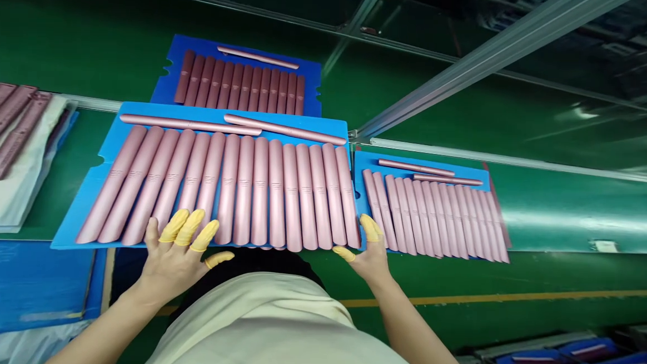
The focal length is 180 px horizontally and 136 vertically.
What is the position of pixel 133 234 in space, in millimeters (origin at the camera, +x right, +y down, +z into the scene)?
(-276, 105, 195)

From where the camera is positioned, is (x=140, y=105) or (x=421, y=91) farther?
(x=421, y=91)

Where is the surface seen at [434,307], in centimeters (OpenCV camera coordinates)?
(80.8, 128.5, 169.2)

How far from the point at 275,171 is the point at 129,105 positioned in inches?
13.29

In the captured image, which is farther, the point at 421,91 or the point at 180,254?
the point at 421,91

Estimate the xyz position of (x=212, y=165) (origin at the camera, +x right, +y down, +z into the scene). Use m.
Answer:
(-0.202, -0.042, 0.285)

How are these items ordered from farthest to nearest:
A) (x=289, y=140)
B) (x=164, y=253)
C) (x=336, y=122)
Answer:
(x=336, y=122)
(x=289, y=140)
(x=164, y=253)

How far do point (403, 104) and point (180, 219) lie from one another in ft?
1.68

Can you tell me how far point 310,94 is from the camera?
57.1 cm

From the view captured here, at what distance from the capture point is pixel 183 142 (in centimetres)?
27.5

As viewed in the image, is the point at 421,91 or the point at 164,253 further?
the point at 421,91

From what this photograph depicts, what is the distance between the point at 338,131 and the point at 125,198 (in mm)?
441

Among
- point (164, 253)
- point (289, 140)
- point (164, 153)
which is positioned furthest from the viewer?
point (289, 140)

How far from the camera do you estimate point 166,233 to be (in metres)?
0.17

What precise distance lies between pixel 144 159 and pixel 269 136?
0.24 m

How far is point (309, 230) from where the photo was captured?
32.1cm

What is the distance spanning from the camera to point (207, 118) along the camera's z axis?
29.4 cm

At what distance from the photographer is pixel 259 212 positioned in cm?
29.1

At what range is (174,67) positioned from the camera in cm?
39.0

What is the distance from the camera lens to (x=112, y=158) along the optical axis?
211 mm

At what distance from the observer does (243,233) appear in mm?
269

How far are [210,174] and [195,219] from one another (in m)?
0.13

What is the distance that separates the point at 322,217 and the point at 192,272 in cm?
22.9
